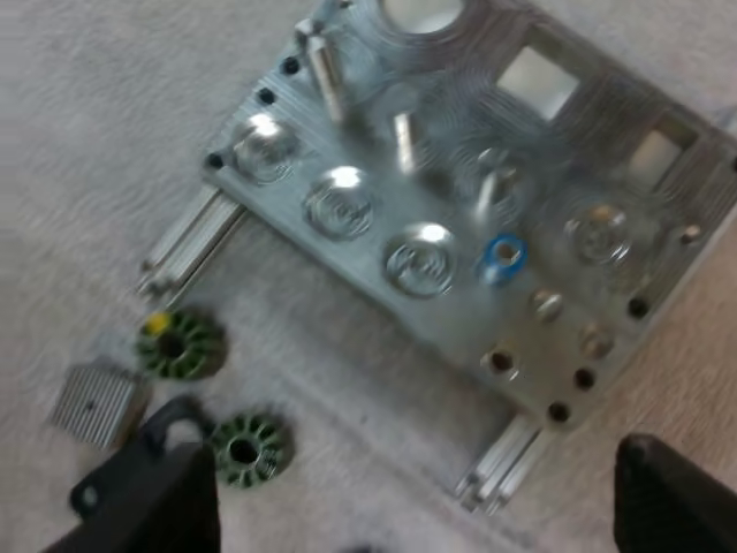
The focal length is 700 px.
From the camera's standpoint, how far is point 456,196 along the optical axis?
1.205ft

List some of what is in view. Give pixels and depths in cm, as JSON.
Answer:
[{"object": "bright blue cylinder", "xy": [501, 256], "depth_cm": 33.5}]

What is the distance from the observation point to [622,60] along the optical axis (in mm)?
428

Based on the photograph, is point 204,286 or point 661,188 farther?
point 204,286

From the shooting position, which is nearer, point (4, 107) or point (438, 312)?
point (438, 312)

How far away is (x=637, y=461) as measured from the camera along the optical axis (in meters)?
0.098

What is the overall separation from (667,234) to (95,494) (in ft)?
1.125

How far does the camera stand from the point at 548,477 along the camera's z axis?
400 millimetres

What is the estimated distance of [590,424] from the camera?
1.320 feet

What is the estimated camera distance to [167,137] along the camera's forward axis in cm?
43.9

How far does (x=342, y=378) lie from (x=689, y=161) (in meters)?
0.222

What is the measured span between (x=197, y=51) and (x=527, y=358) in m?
0.280

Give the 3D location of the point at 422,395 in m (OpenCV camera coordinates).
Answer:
(0.026, 0.064, 0.410)

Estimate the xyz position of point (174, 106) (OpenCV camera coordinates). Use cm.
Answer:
(-12.7, -11.3, 44.2)

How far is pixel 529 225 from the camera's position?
1.190ft

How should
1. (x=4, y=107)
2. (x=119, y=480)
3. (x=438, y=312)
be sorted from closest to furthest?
1. (x=438, y=312)
2. (x=119, y=480)
3. (x=4, y=107)

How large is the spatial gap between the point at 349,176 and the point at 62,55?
8.65 inches

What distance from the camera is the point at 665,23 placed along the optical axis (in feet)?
1.408
